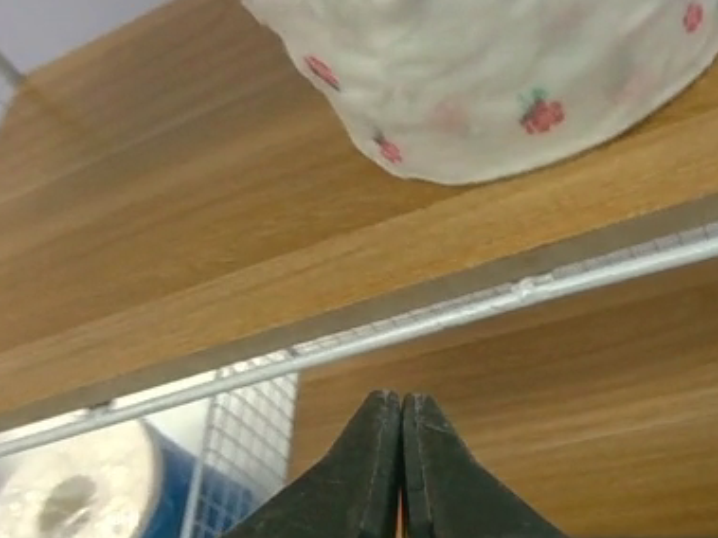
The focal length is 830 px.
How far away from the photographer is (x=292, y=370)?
195mm

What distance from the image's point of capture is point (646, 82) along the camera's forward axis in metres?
0.166

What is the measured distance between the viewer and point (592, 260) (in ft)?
0.558

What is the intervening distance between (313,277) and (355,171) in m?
0.033

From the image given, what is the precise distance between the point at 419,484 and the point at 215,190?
0.156 metres

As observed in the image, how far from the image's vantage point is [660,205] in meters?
0.156

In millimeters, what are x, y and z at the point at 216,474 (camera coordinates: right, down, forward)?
(-78, 114, 458)

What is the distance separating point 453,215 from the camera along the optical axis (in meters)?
0.183

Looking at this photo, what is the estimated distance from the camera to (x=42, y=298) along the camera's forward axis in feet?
0.819

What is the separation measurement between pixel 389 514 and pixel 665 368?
0.342 meters

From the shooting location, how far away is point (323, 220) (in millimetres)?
205

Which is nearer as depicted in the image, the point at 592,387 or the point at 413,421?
the point at 413,421

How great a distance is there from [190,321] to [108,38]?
18.6 cm

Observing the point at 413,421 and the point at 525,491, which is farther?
the point at 525,491

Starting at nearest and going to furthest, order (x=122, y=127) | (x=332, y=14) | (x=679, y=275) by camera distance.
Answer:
(x=332, y=14) → (x=122, y=127) → (x=679, y=275)

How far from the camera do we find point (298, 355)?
0.639 ft

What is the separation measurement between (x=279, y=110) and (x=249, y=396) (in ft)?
1.068

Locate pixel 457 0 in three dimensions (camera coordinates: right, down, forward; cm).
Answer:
(1.8, -4.8, 14.8)

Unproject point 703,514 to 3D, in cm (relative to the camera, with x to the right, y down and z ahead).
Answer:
(15.2, 10.8, 34.7)

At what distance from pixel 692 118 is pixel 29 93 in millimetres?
282

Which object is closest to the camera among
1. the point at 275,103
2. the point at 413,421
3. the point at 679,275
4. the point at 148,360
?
the point at 413,421

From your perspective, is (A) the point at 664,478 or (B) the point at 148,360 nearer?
(B) the point at 148,360

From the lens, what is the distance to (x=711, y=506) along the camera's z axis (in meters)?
0.347
